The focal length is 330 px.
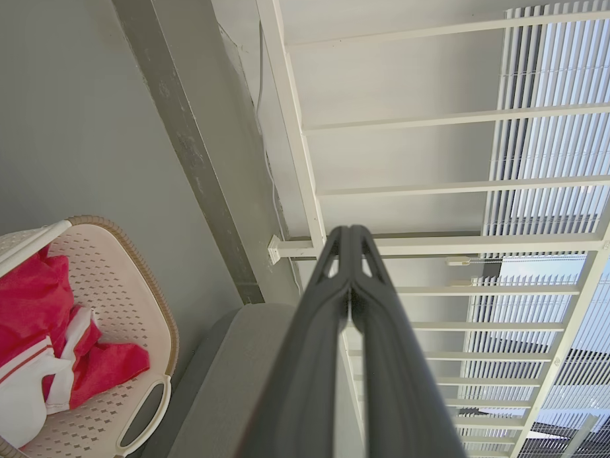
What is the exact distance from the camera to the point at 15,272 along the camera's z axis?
35.7 centimetres

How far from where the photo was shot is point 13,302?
356 mm

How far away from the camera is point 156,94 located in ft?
2.24

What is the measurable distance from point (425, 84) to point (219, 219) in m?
0.70

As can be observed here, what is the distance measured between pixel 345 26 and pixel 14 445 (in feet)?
3.36

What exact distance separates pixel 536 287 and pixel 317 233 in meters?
0.75

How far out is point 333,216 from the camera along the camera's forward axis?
3.954 feet

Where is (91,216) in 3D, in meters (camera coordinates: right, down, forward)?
(-0.247, -0.014, 0.396)

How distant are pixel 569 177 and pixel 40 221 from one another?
3.656 feet

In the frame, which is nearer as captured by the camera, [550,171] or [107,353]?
[107,353]

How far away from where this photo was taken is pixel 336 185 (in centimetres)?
116.4

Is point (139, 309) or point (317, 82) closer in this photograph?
point (139, 309)

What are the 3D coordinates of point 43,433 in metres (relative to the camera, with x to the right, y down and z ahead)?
(-0.330, 0.258, 0.429)

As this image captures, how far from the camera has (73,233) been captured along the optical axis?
408 mm

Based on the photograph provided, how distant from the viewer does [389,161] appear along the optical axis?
107.2cm

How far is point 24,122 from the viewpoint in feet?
1.50

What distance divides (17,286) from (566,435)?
2.31m

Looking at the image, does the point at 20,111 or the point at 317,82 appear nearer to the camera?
the point at 20,111

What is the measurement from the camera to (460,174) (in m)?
1.04

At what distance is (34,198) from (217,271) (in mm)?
479

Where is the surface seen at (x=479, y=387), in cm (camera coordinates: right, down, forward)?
(74.5, 68.1, 132.8)
